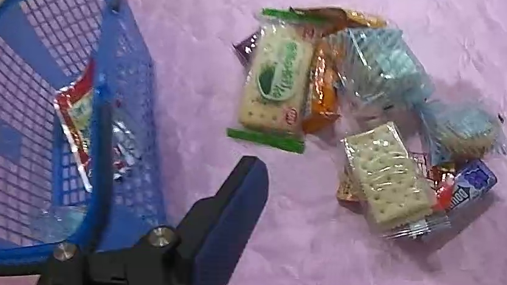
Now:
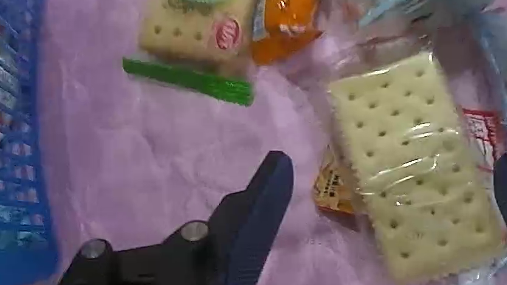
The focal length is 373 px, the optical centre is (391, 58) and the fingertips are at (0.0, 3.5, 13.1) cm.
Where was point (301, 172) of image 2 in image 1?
[331, 185]
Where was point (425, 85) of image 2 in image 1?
[389, 138]
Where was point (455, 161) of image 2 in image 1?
[404, 169]
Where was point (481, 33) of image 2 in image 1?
[420, 112]
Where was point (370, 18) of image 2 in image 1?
[363, 107]
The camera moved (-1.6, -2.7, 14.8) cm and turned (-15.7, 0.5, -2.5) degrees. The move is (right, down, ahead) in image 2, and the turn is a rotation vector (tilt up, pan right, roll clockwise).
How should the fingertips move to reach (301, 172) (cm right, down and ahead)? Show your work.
Same point in image 1: (331, 185)
Lens distortion: small
Without the rotation = (331, 185) rotated by (15.7, -0.5, 2.5) degrees = (328, 76)
Disparity in y = 76 - 172 = -96 px
Pixels from centre = 76 - 58 = 18 px
Depth = (focal length * move down - pixels from centre * move ahead) / disparity = (373 * (-2.7) - 18 * 14.8) / (-96) = (-1007.1 - 266.4) / (-96) = -1273.5 / (-96) = 13.3 cm
Right of the camera ~ -3.4 cm
Down from the camera ~ 4.3 cm
Offset = (right, down, depth) - fingertips = (-3.4, 4.3, 13.3) - (0.0, 3.5, 13.1) = (-3.4, 0.8, 0.2) cm
Between the fingers? maybe
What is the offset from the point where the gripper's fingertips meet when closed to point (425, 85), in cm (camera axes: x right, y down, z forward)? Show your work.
Same point in image 1: (389, 138)
Lens distortion: small
Without the rotation = (389, 138) rotated by (15.7, -0.5, 2.5) degrees = (385, 34)
Disparity in y = 34 - 85 = -51 px
Pixels from centre = 34 - 58 = -24 px
Depth = (focal length * move down - pixels from centre * move ahead) / disparity = (373 * (-2.7) - (-24) * 14.8) / (-51) = (-1007.1 - (-355.2)) / (-51) = -651.9 / (-51) = 12.8 cm
Right of the camera = (x - centre x) * depth / focal length = (425 - 391) * 12.8 / 373 = 1.2 cm
Down from the camera = (y - centre y) * depth / focal length = (85 - 58) * 12.8 / 373 = 0.9 cm
Offset = (right, down, depth) - fingertips = (1.2, 0.9, 12.8) - (0.0, 3.5, 13.1) = (1.2, -2.6, -0.3) cm
Between the fingers? no
